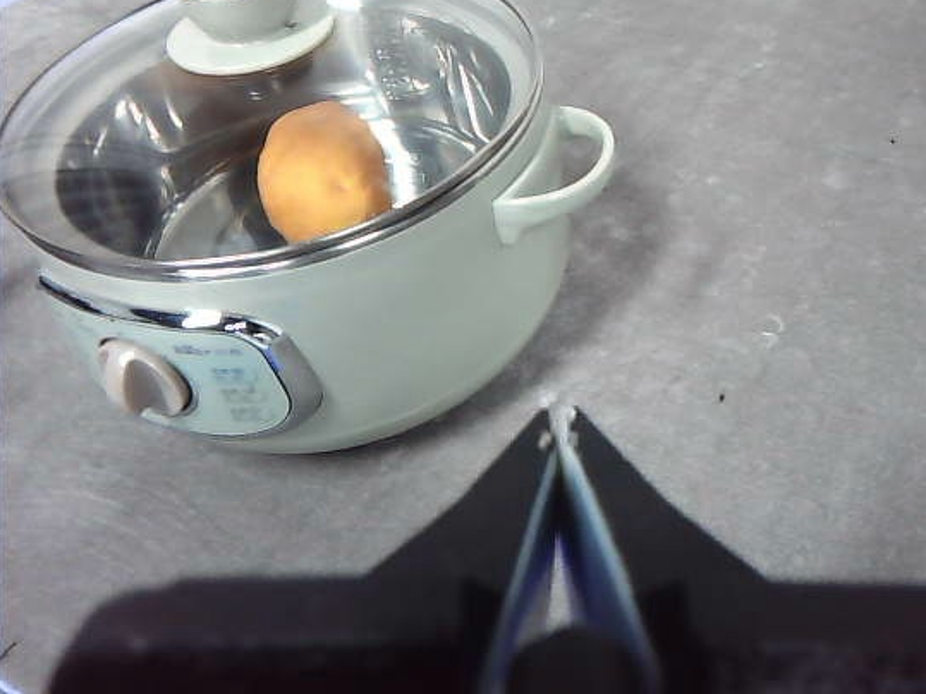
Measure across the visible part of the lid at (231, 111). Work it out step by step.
Actual size: about 23.5 cm
Endpoints: (12, 111), (531, 111)
Size in pixels = 531 - 12 = 519 px
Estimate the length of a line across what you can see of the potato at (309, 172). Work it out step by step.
Actual size: about 6.1 cm
Endpoints: (258, 190), (381, 149)
Size in pixels = sqrt((381 - 258)^2 + (190 - 149)^2) = 130 px
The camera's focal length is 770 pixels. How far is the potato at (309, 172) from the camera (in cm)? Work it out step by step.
Distance from the camera = focal length * actual size / size in pixels = 770 * 6.1 / 130 = 36.1 cm
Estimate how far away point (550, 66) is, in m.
0.603
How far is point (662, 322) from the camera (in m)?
0.418
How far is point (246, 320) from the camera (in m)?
0.286
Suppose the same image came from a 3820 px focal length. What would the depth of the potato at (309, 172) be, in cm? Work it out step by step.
Distance from the camera = focal length * actual size / size in pixels = 3820 * 6.1 / 130 = 179.2 cm
